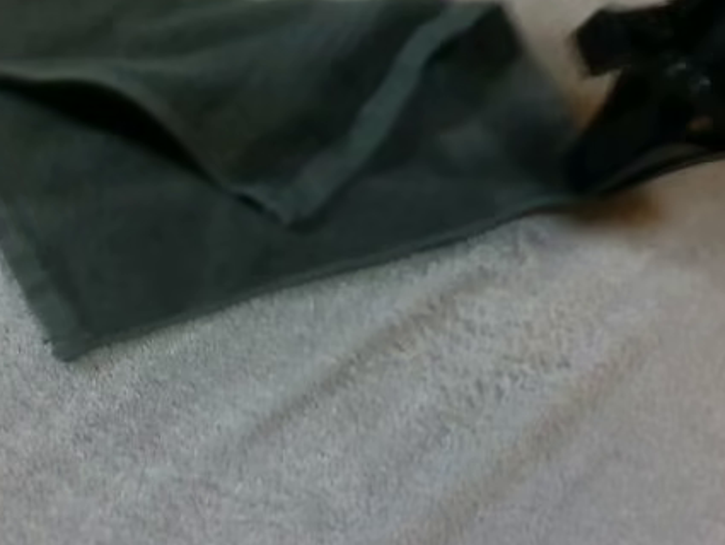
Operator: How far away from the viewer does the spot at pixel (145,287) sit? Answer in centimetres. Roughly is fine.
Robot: About 37 cm.
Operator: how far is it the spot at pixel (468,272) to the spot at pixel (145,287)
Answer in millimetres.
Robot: About 139 mm.
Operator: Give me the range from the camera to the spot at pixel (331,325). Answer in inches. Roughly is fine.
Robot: About 16 in.
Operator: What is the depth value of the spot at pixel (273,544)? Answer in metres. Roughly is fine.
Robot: About 0.34 m.
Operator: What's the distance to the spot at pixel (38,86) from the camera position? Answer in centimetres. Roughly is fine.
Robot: About 41 cm.
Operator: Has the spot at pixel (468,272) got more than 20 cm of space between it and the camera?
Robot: Yep.
